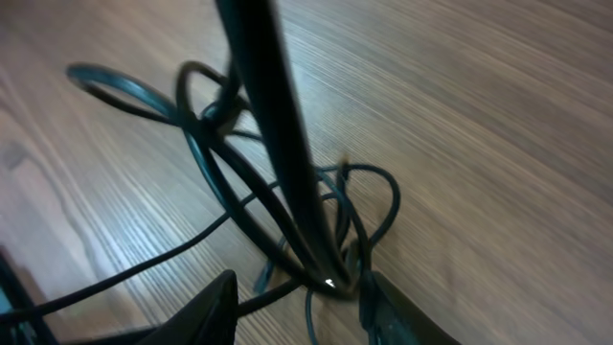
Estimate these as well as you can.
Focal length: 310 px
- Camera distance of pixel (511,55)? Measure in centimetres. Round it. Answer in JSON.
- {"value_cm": 30}
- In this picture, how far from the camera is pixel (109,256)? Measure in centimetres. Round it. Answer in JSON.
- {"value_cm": 39}
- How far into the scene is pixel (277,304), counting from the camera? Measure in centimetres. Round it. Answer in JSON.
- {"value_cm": 32}
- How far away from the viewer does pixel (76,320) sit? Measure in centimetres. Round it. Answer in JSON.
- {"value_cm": 38}
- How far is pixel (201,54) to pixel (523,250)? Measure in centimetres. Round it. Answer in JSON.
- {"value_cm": 42}
